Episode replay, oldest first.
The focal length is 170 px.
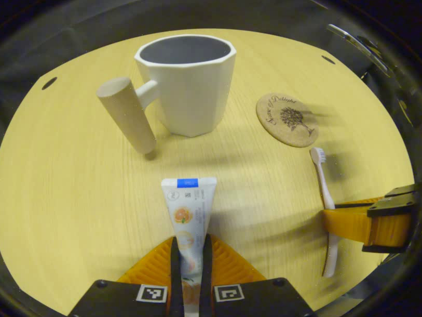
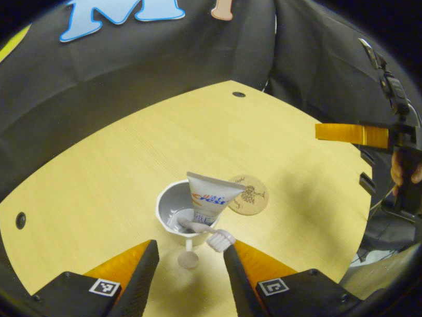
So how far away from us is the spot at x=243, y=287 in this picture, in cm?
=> 6.5
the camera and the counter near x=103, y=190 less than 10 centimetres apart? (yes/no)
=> no
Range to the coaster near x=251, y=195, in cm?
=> 30.5
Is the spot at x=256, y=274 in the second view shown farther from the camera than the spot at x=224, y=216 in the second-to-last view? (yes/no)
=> no
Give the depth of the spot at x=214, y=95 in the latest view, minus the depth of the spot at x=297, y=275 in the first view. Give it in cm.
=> 43.9
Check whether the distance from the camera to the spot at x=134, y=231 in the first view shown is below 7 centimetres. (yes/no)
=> no
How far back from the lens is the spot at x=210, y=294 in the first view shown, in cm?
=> 5.7
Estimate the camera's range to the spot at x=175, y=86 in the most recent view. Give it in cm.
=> 50.3
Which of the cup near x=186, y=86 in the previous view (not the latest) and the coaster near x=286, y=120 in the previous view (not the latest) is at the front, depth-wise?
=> cup
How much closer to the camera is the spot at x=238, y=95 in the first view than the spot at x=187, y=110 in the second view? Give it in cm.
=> 27.0
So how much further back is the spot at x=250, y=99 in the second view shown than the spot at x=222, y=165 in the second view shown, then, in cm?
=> 23.5
